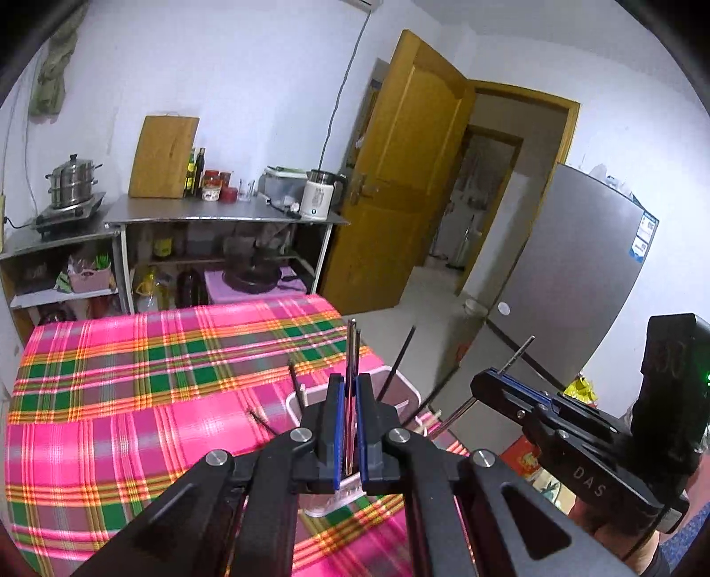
> Report the depth value at pixel (466,269). I need it in feet. Leave out the unit.
9.8
> closer one? pixel (513,122) / pixel (289,268)
pixel (289,268)
> Length of the straight line joining pixel (565,414) and pixel (366,422) (feet)? Leave out the unit.
0.5
> how much further back is pixel (498,256) compared to pixel (451,122)
I need it in feet. Leave out the unit.
3.8
> please estimate depth for pixel (366,422)
I need it in feet. Leave out the unit.
0.3
